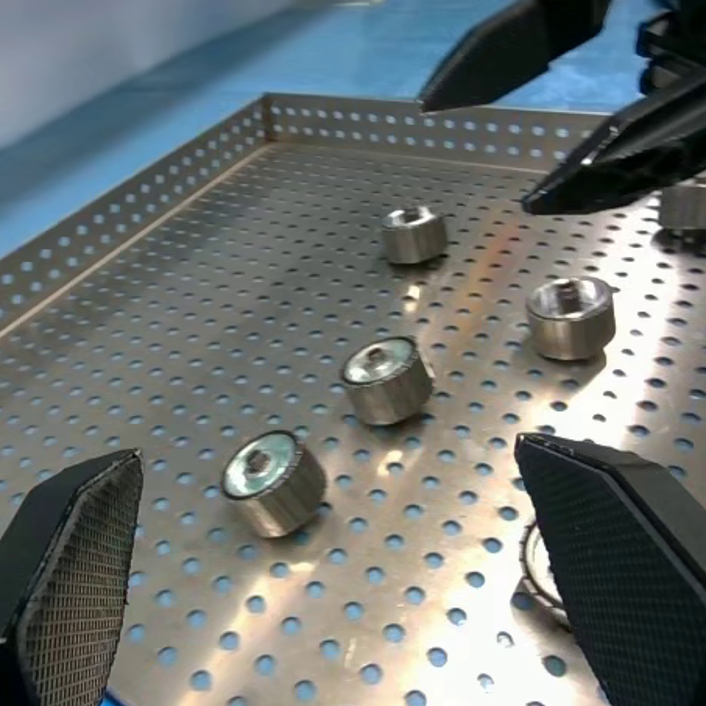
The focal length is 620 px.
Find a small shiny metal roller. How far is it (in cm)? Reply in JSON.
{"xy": [271, 479], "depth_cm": 22.4}
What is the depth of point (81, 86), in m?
0.65
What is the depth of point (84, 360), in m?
0.32
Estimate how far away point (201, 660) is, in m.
0.19
